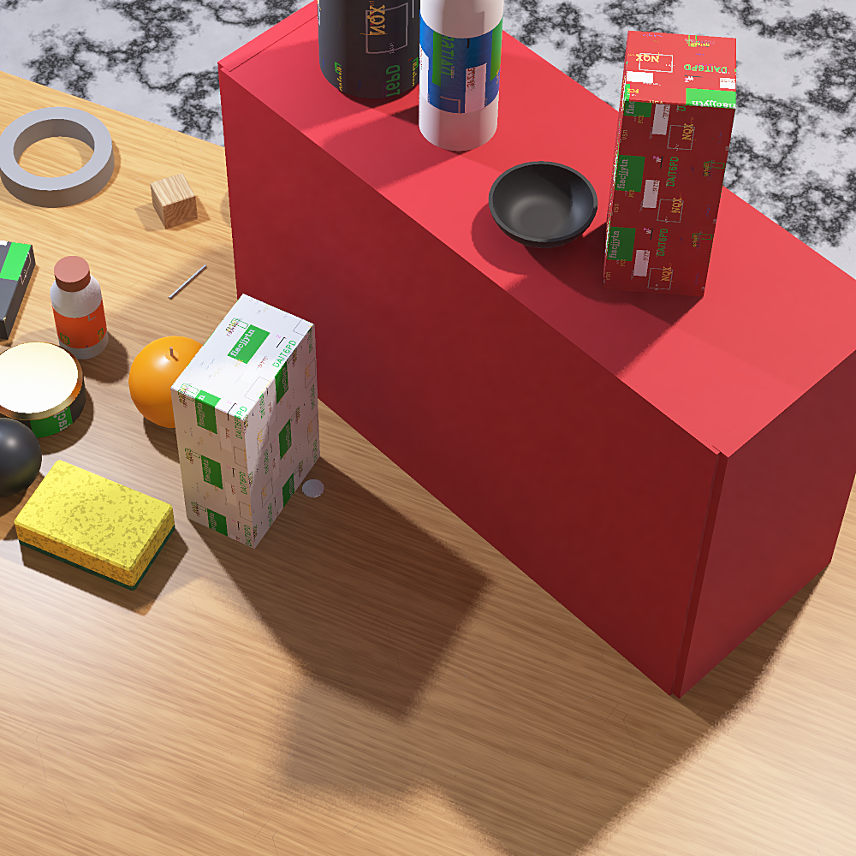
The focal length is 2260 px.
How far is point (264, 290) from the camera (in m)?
1.922
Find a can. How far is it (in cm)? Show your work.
Position in the image: (41, 387)
Endpoints: (43, 342), (43, 436)
Size in the image = 436 - 342 = 94 px
Actual size ≈ 8.5 cm
Depth = focal length × actual size / size in the image = 2260 × 8.5 / 94 = 204.4 cm
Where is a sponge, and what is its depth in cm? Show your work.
Position in the image: (95, 525)
Endpoints: (31, 498), (159, 551)
Size in the image = √((159 - 31)² + (551 - 498)²) = 139 px
Actual size ≈ 11.5 cm
Depth = focal length × actual size / size in the image = 2260 × 11.5 / 139 = 187.0 cm
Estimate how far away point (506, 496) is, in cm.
180.6
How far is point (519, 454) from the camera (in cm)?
174.8
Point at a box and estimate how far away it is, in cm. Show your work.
Position in the image: (668, 161)
Endpoints: (614, 157), (725, 169)
Size in the image = √((725 - 614)² + (169 - 157)²) = 112 px
Actual size ≈ 7.5 cm
Depth = focal length × actual size / size in the image = 2260 × 7.5 / 112 = 151.3 cm
